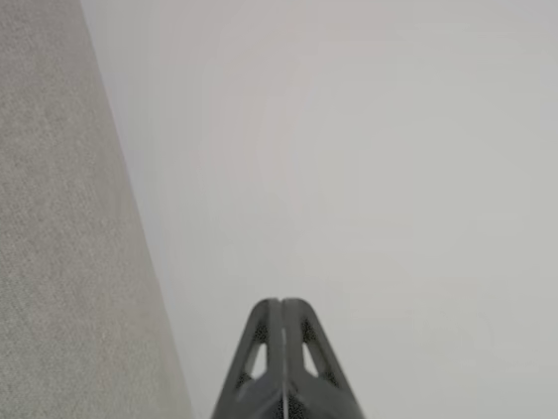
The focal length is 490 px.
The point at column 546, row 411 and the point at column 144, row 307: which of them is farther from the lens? the point at column 546, row 411
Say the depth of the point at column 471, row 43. 508 mm
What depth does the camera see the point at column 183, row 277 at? 700 mm
